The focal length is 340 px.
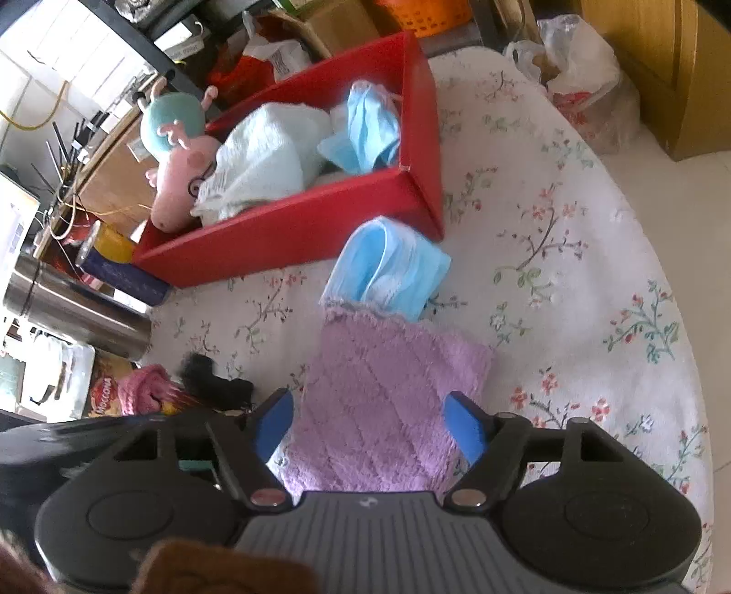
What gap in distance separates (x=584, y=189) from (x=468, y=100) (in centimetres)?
13.3

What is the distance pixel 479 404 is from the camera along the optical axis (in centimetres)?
16.2

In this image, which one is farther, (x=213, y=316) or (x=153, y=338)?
(x=153, y=338)

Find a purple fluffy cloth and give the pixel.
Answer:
(389, 389)

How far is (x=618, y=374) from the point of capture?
136mm

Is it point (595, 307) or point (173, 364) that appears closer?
point (595, 307)

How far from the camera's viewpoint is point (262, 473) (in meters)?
0.063

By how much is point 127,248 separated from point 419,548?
14.07 inches

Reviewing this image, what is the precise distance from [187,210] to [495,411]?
0.300m

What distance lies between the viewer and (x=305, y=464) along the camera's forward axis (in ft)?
0.581

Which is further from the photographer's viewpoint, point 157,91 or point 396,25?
point 396,25

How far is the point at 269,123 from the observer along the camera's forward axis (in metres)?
0.227

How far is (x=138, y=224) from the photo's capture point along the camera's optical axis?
73.3cm

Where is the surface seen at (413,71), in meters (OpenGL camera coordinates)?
(0.031, 0.167, -0.186)

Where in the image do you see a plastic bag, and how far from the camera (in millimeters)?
[580, 78], 260 millimeters

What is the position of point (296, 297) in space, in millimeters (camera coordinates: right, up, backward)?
(-52, 15, -242)

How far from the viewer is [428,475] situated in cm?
15.0

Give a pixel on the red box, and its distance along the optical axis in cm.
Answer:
[297,229], 20.3 cm

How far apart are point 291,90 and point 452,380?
0.977 feet

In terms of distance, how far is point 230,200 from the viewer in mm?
203
